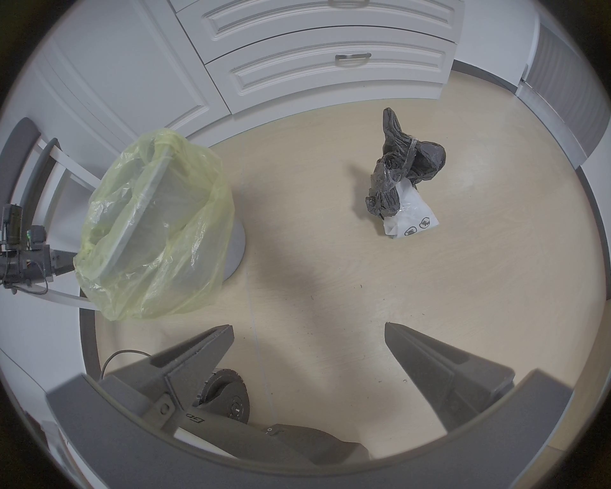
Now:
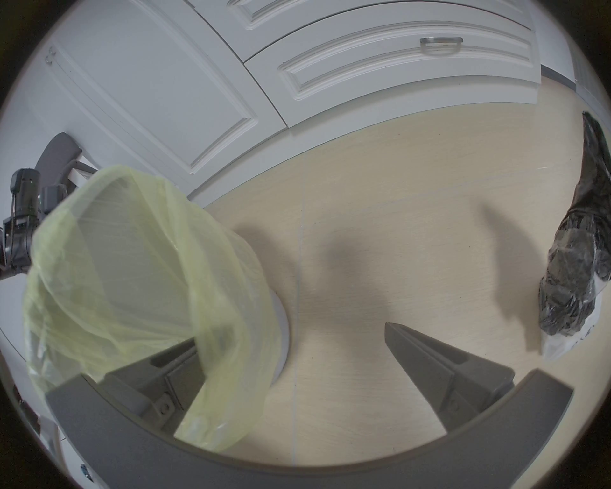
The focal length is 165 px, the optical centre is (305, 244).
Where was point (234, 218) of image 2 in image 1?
hidden
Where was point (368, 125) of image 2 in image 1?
[290, 114]
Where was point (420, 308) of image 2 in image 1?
[310, 215]
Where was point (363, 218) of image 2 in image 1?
[280, 175]
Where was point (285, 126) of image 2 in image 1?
[230, 113]
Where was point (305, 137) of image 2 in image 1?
[244, 121]
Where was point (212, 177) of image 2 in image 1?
hidden
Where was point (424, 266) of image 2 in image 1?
[311, 196]
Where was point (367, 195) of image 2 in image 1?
[283, 162]
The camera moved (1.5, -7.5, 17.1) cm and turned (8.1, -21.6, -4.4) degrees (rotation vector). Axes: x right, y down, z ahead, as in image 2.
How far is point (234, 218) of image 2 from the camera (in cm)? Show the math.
Match in image 1: hidden, so can't triangulate
Estimated depth ≈ 43.2 cm
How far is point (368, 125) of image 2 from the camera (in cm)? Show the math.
Match in image 1: (290, 114)
Lens distortion: too large to triangulate
Estimated depth ≈ 33.9 cm
